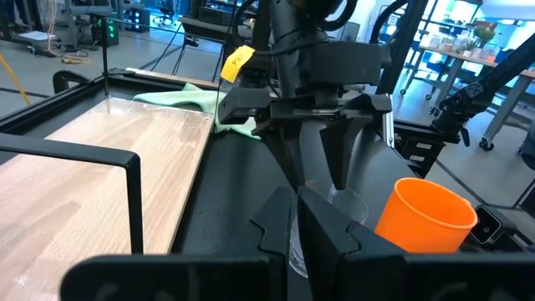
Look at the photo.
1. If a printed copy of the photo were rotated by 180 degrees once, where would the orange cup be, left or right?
Left
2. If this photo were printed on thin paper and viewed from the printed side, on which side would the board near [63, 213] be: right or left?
Left
